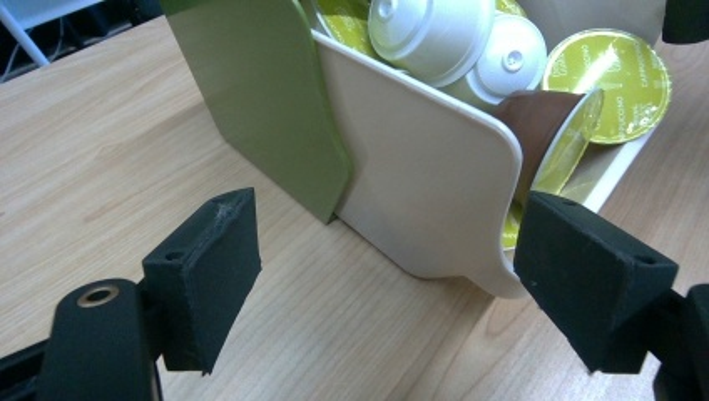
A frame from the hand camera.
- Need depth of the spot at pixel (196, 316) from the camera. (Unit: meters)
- Close to 0.068 meters.
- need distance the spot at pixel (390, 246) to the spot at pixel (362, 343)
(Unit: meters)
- My estimate is 0.047 meters.
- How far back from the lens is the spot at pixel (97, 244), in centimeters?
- Estimated at 21.6 centimeters.
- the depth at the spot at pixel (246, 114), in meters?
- The spot at pixel (246, 114) sits about 0.198 meters away.
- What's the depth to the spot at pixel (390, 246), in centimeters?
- 18.0 centimeters or so.
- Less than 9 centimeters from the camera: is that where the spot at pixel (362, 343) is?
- No
